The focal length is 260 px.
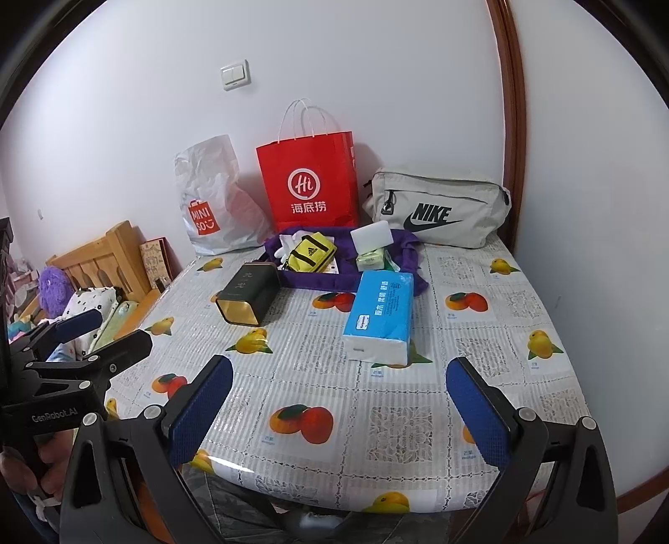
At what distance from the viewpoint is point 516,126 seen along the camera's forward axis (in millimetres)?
509

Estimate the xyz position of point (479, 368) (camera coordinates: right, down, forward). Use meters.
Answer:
(0.202, 0.121, 0.318)

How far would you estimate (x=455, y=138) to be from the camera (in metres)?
0.607

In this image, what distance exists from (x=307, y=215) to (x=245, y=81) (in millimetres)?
467

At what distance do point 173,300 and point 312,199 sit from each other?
0.442 m

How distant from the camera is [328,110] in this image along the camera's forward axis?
602 mm

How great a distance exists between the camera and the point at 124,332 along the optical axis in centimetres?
76.7

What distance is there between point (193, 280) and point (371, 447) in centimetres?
59.1

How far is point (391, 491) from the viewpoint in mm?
211

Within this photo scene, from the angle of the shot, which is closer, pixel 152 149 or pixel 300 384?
pixel 300 384

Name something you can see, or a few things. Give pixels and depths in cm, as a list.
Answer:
- blue tissue pack [379, 314]: 35.6 cm
- white sponge block [372, 237]: 53.5 cm
- purple cloth [318, 279]: 50.2 cm

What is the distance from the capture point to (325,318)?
0.452 metres

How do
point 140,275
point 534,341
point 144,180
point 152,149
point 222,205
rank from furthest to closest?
point 140,275 → point 144,180 → point 152,149 → point 222,205 → point 534,341

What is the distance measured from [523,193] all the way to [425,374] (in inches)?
25.84

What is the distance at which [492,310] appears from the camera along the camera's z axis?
1.334ft

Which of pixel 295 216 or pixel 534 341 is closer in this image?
pixel 534 341

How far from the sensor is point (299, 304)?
0.490 meters

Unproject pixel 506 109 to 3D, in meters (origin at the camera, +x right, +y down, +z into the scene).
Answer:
(0.492, -0.518, 0.508)
